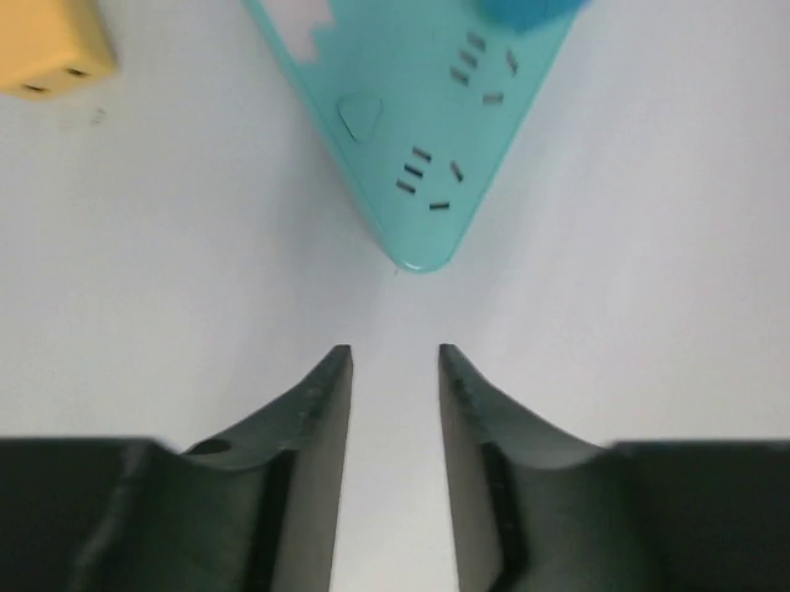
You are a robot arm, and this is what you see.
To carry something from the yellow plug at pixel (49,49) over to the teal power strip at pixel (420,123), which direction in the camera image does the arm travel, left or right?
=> right
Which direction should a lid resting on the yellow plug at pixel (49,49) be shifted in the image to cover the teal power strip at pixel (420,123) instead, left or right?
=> right
